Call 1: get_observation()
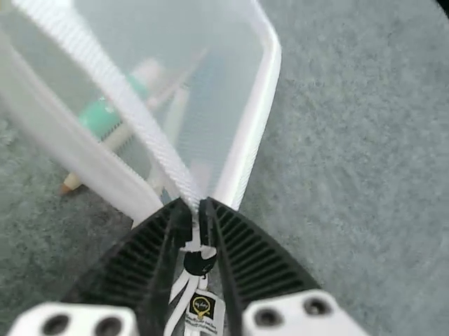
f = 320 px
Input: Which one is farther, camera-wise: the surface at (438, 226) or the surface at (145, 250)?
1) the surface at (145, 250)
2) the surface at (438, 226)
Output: 2)
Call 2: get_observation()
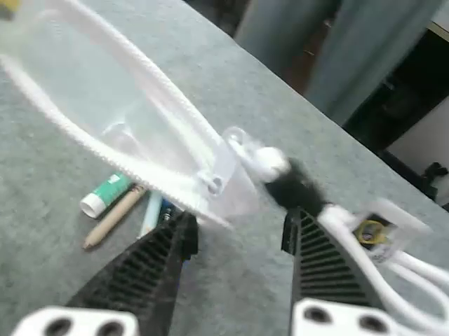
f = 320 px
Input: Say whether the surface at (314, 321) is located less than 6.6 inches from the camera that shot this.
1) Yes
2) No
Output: 1)
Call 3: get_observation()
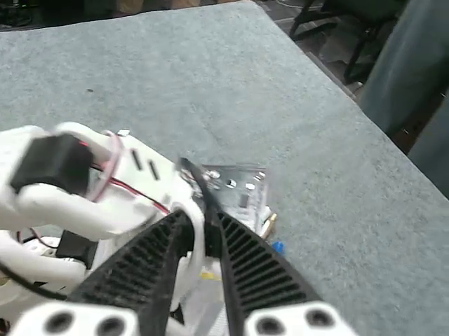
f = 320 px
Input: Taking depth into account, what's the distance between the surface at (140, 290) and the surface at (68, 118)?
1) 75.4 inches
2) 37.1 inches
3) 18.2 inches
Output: 3)
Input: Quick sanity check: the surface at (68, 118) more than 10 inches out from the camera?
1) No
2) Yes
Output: 2)
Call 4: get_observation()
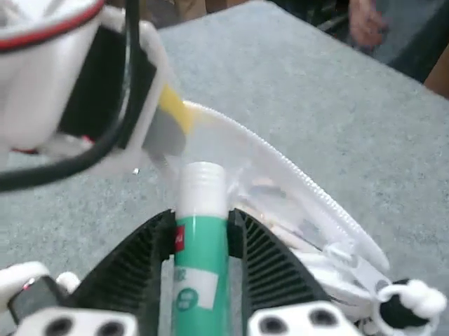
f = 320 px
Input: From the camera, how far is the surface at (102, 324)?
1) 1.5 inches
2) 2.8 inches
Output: 2)
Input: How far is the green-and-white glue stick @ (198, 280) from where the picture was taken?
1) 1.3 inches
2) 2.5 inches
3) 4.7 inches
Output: 3)
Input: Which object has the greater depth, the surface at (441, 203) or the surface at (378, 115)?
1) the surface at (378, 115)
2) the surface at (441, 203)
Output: 1)
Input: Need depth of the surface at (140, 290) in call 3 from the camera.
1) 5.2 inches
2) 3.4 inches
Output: 2)
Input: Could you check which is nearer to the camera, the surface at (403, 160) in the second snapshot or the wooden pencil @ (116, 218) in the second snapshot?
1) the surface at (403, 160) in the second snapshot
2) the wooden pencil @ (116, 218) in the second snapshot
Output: 2)
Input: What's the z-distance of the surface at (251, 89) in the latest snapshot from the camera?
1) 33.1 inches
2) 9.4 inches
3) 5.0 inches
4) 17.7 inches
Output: 4)
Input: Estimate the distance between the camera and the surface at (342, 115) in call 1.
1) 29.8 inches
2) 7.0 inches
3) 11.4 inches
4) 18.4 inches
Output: 3)
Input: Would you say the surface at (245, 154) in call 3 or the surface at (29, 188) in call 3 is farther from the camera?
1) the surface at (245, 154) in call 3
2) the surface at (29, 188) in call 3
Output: 1)
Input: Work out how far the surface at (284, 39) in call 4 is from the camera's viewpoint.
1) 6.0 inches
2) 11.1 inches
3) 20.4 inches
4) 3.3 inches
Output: 3)
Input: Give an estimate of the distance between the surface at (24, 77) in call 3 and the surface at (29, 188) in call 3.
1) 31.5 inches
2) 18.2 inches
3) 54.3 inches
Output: 2)
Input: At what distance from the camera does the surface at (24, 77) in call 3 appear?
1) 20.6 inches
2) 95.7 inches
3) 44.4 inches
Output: 1)
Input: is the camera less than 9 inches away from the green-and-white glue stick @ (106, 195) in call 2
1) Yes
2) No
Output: 2)
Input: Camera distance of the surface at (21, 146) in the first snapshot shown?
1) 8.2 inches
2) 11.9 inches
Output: 1)
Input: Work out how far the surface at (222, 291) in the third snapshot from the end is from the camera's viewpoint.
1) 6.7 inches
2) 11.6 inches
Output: 2)
